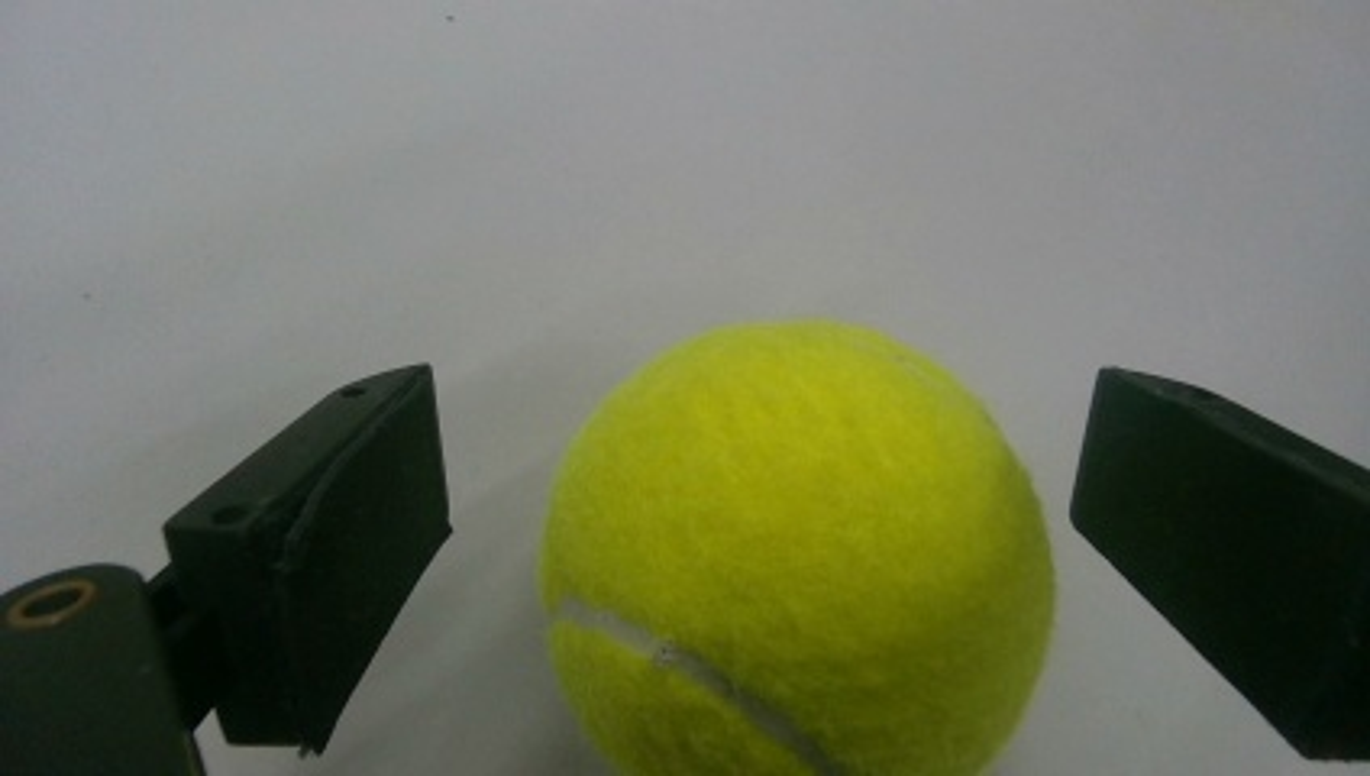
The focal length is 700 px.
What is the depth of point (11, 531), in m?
0.113
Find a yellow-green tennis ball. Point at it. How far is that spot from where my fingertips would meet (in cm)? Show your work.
Where the fingertips would meet: pixel (747, 400), depth ~ 11.2 cm
Yellow-green tennis ball: pixel (796, 557), depth ~ 6.7 cm
Ahead = object depth - fingertip depth = 6.7 - 11.2 = -4.5 cm
Right of the fingertips ~ 0.1 cm
Down from the fingertips ~ 1.4 cm
Distance = sqrt(ahead**2 + right**2 + down**2) = sqrt((-4.5)**2 + 0.1**2 + 1.4**2) = 4.7 cm
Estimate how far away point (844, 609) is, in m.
0.067
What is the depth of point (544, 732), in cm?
11.4
